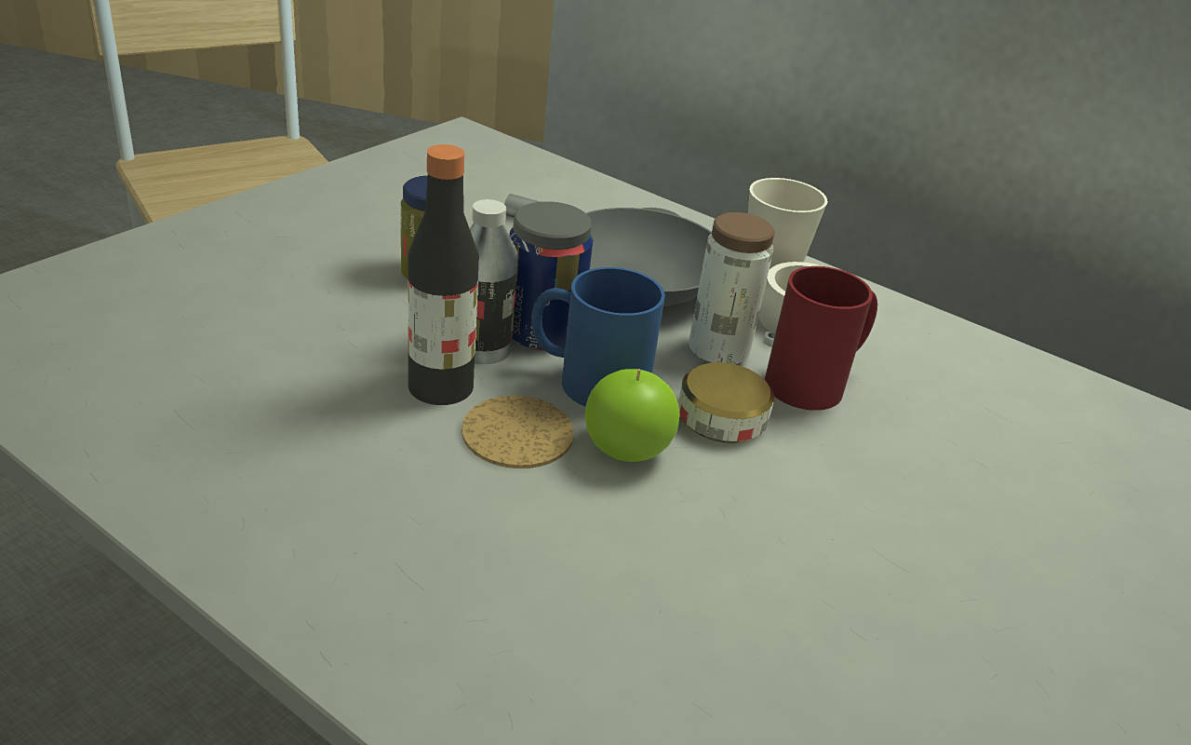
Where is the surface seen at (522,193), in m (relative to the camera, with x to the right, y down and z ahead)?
(-0.093, -0.228, 1.306)

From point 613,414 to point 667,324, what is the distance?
0.26m

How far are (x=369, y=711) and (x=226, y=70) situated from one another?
3760mm

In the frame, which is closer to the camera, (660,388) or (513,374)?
(660,388)

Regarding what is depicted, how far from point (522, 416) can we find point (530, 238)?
0.545ft

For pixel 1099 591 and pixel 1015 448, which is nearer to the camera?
pixel 1099 591

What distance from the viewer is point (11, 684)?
1.69 m

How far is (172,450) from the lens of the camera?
84.0cm

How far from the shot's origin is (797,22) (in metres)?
1.36

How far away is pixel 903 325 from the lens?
1130 millimetres

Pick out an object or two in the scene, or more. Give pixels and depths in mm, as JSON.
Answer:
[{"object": "coaster", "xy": [517, 431], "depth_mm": 900}, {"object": "mug", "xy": [819, 336], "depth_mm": 933}]

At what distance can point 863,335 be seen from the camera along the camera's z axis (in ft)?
3.33

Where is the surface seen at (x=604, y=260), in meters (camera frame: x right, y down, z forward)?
(0.010, -0.128, 1.168)

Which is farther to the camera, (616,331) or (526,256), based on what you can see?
(526,256)

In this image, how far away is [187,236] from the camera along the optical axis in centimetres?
112.9

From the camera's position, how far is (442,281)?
85.3cm

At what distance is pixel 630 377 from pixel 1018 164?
26.95 inches

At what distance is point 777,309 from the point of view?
1.07m
